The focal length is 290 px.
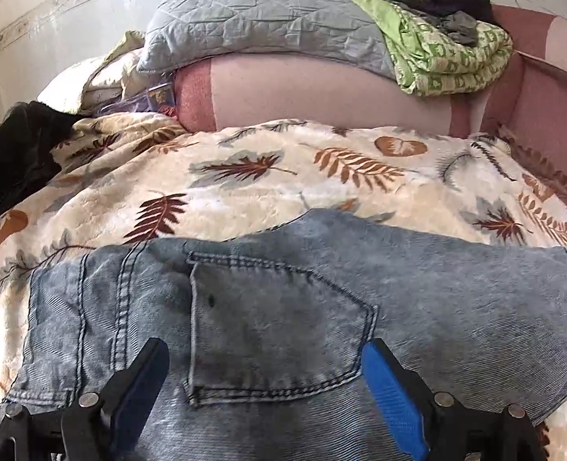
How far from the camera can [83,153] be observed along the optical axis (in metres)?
0.47

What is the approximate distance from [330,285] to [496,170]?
0.55m

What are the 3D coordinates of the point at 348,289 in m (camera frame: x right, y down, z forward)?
(0.051, 0.045, 0.213)

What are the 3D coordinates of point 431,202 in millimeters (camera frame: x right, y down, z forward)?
(186, -39, 324)

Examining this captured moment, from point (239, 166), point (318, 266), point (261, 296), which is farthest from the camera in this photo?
point (239, 166)

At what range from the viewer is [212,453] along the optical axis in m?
0.09

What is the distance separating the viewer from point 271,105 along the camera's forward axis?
607mm

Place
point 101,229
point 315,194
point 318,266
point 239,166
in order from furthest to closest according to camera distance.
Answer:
point 239,166 > point 315,194 > point 101,229 > point 318,266

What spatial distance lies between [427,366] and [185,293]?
156mm

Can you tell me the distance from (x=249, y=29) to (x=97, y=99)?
399 millimetres

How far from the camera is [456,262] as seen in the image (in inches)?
9.26

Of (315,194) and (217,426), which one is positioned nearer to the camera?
(217,426)

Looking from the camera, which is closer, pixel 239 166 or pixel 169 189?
pixel 169 189

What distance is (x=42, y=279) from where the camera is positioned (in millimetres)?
167

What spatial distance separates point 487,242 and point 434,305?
17.2 centimetres

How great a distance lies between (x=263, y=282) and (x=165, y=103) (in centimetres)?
58.7

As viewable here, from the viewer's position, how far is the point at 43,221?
0.29 metres

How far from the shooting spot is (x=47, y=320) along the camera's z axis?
14.3cm

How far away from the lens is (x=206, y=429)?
102 millimetres

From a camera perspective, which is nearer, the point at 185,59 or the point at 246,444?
the point at 246,444

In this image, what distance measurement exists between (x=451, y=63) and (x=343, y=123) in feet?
1.04

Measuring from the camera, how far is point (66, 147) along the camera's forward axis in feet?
1.69

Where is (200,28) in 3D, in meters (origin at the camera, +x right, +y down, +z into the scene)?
(-0.171, -0.460, 0.501)
